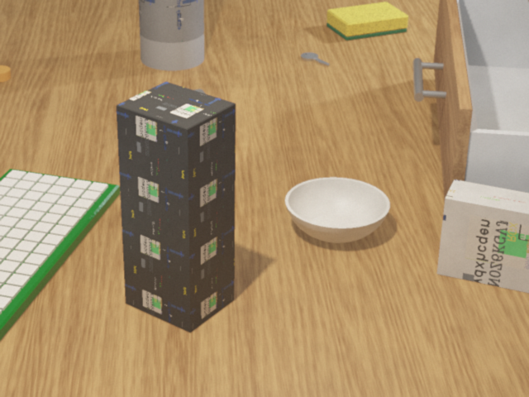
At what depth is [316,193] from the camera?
1.193 metres

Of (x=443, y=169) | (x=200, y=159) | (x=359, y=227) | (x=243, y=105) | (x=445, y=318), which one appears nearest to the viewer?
(x=200, y=159)

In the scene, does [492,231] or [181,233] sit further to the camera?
[492,231]

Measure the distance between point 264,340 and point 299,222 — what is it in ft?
0.545

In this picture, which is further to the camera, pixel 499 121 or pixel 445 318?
pixel 499 121

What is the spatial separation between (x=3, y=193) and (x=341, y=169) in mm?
377

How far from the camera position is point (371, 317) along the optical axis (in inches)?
40.63

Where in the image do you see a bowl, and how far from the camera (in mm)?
(337, 208), 1193 mm

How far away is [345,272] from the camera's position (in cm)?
109.8

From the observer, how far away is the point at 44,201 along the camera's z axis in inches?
46.28

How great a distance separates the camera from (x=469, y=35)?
1.498 meters

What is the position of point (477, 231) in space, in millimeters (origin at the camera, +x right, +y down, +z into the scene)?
(200, 31, 1061)

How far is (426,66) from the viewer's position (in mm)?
1337

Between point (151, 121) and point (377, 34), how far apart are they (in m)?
0.799

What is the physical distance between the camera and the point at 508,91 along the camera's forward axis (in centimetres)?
144.4

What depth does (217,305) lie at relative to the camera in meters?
1.028

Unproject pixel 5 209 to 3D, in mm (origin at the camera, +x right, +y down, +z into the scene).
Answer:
(-265, 11, 1158)

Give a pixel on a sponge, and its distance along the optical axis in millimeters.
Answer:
(367, 21), 1647 millimeters

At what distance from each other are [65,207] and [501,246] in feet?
1.446
